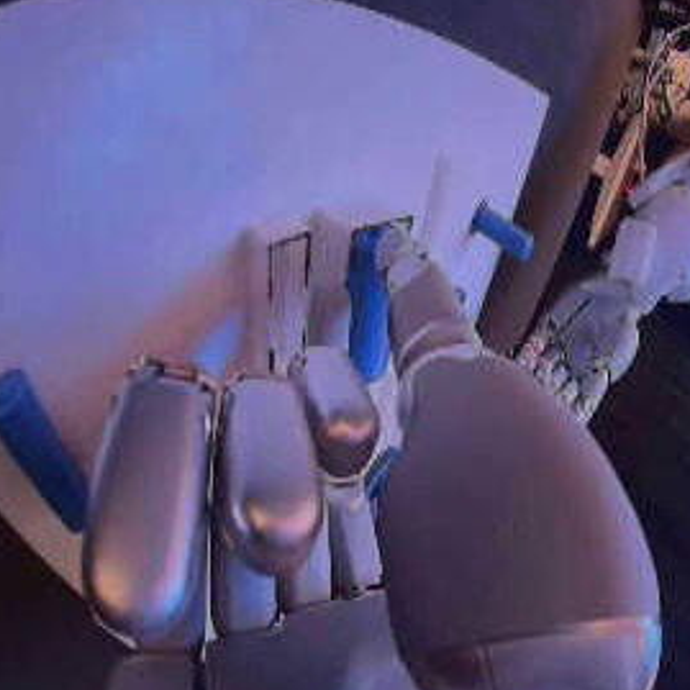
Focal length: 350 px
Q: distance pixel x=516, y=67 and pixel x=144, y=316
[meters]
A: I get 0.253 meters.
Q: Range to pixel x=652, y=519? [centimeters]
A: Roughly 84.7 centimeters from the viewpoint.
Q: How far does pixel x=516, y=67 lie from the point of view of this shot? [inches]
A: The depth is 7.8 inches.
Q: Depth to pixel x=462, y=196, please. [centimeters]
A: I'd estimate 21.7 centimeters.
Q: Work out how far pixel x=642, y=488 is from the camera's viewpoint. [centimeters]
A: Approximately 92.5 centimeters.
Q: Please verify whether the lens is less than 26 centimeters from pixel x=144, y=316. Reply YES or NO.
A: YES
